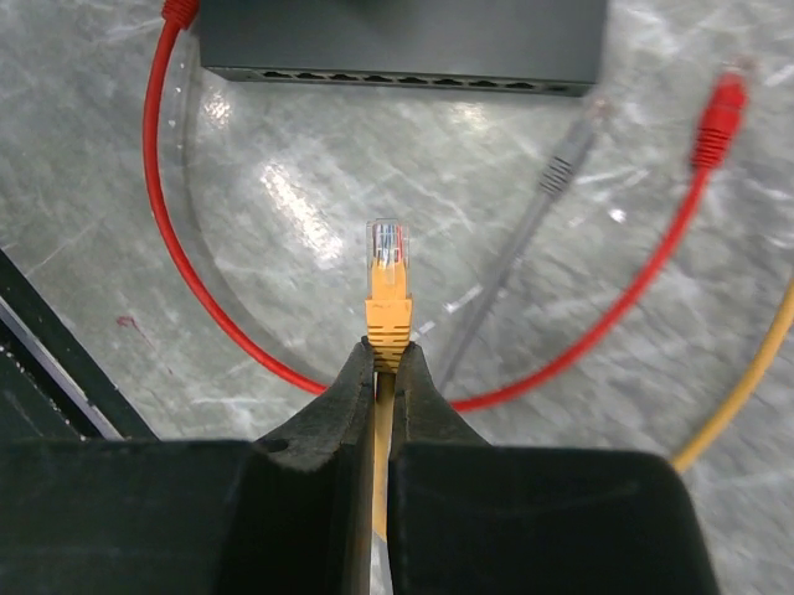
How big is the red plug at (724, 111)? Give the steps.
True span: about 4.6 cm
Endpoints: (702, 167), (745, 60)
Span in pixels = sqrt((745 - 702)^2 + (167 - 60)^2) = 115 px
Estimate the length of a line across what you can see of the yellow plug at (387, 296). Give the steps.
True span: about 1.2 cm
Endpoints: (369, 296), (410, 296)
Span in pixels = 410 - 369 = 41 px
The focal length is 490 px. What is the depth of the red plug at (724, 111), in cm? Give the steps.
Depth = focal length * true span / span in pixels = 490 * 4.6 / 115 = 19.6 cm
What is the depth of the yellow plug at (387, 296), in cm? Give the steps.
Depth = focal length * true span / span in pixels = 490 * 1.2 / 41 = 14.3 cm
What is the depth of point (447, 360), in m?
0.234
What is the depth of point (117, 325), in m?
0.252
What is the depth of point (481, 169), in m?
0.216
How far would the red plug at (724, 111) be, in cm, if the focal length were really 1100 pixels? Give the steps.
Depth = focal length * true span / span in pixels = 1100 * 4.6 / 115 = 44.0 cm
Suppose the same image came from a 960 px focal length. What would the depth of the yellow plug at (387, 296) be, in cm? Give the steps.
Depth = focal length * true span / span in pixels = 960 * 1.2 / 41 = 28.1 cm
